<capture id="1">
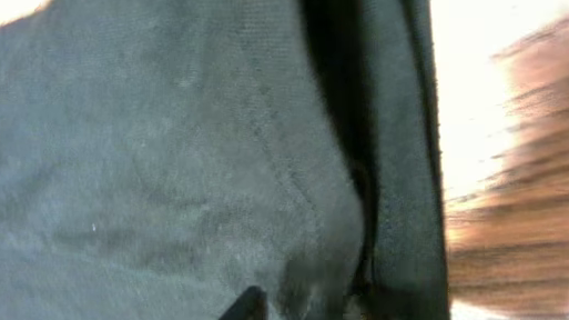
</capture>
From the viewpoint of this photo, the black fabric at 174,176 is 13 cm away.
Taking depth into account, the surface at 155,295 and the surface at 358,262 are 9 cm apart.
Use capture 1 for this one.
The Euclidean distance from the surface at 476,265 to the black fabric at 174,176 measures 10 cm.
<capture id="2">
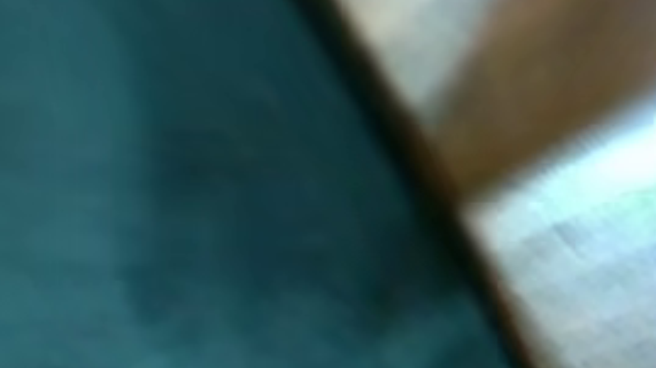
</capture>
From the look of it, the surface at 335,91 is 8 cm from the camera.
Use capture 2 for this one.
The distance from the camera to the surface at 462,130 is 8 cm.
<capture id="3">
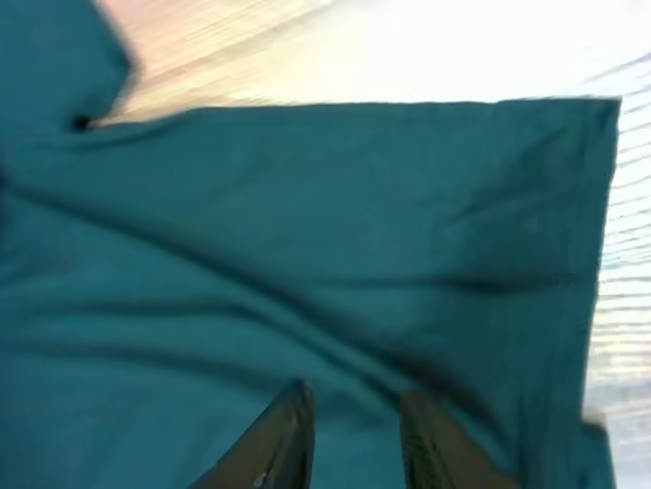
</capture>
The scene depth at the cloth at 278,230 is 32 cm.
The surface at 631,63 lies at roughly 25 cm from the camera.
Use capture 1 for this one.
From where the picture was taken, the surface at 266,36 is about 10 cm away.
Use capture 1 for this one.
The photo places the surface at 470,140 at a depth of 8 cm.
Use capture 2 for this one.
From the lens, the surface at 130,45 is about 8 cm away.
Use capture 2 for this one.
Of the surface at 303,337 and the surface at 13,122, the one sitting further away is the surface at 303,337.
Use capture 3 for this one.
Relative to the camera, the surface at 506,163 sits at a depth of 27 cm.
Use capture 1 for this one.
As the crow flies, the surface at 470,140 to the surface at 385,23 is 3 cm.
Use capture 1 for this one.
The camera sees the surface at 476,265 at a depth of 8 cm.
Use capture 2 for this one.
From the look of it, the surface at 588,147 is 8 cm from the camera.
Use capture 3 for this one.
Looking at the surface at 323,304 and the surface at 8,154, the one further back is the surface at 8,154.
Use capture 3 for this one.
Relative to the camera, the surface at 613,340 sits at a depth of 26 cm.
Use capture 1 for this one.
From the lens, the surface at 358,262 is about 10 cm away.
